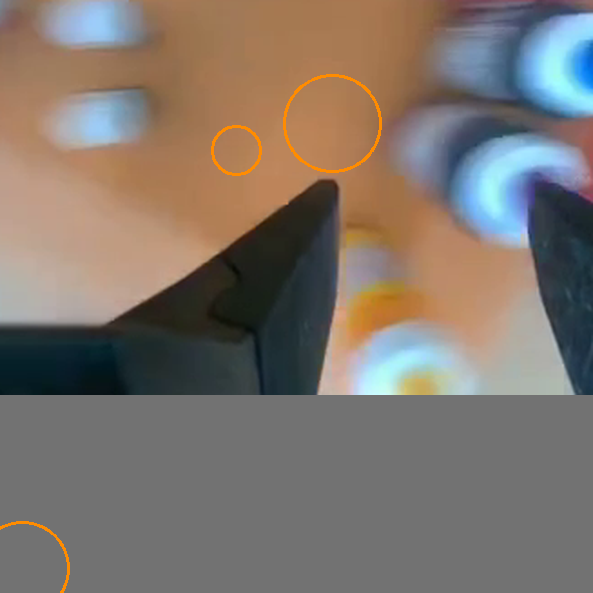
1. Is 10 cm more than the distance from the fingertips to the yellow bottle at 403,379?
Yep.
